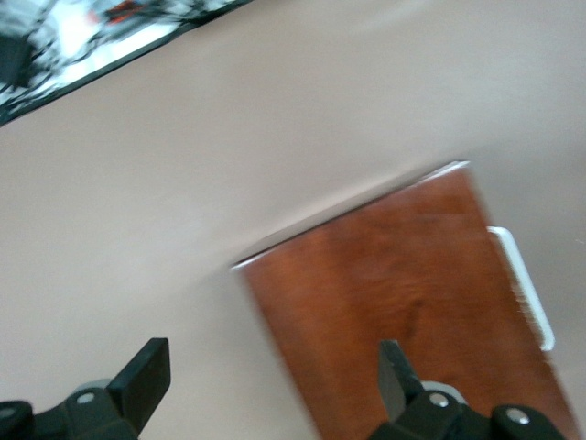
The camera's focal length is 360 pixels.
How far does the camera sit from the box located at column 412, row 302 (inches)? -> Around 14.5 in.
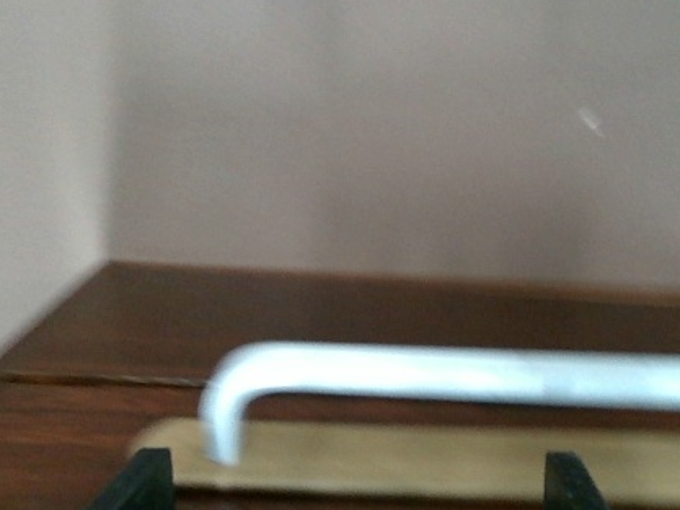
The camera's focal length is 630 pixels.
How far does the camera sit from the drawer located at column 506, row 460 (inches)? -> Around 7.0 in.
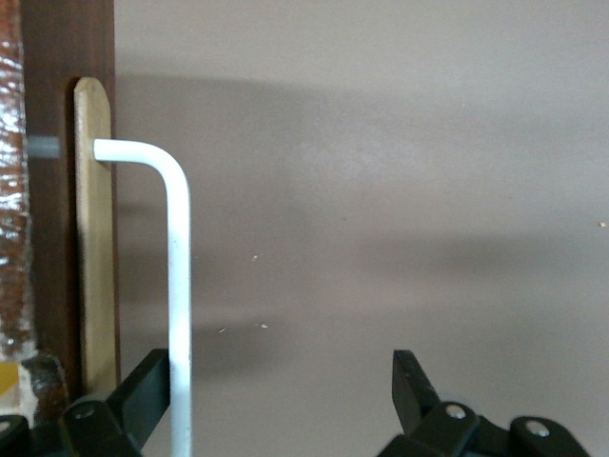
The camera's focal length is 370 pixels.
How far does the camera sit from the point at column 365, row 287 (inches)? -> Around 11.9 in.
